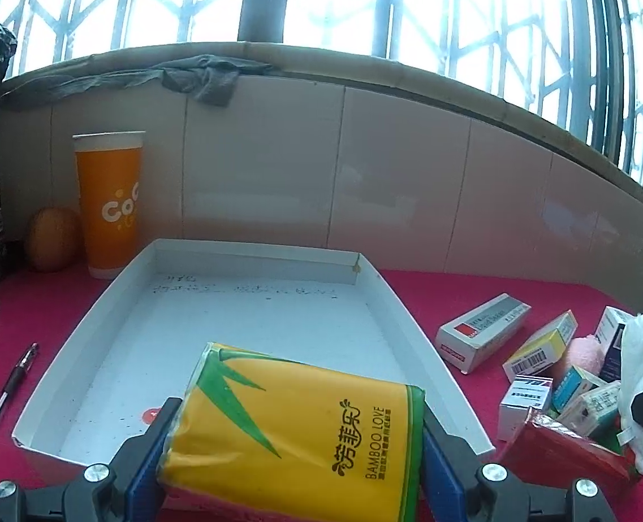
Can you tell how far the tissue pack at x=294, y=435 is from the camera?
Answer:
8.4 cm
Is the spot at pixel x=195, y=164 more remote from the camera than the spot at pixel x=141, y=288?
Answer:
yes
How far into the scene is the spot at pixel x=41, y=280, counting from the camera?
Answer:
31.6 cm
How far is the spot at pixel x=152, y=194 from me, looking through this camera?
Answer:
40.8 cm
